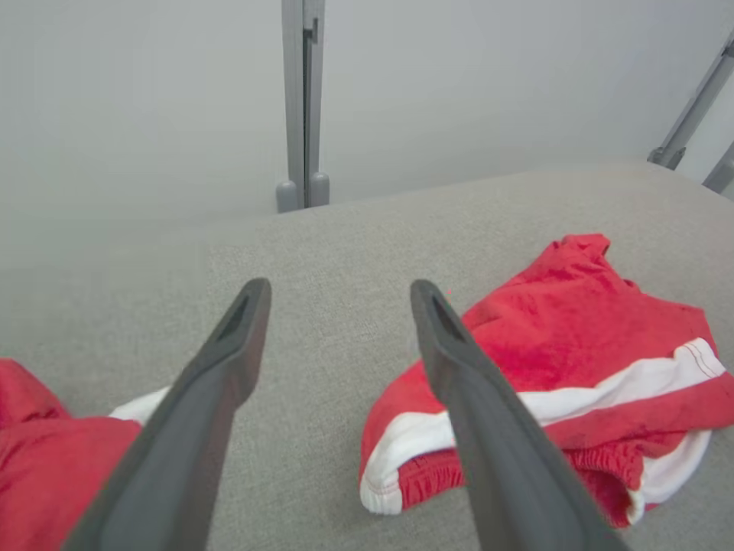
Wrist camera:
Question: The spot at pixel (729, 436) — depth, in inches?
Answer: about 10.7 in

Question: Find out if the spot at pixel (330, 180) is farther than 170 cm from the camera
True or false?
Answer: false

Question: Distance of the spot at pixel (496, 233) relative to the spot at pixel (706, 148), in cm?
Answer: about 105.7 cm

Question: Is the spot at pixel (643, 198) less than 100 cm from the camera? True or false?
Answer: true

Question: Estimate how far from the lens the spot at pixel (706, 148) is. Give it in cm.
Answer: about 103.4 cm

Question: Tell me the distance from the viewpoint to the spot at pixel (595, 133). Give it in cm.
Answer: about 95.2 cm

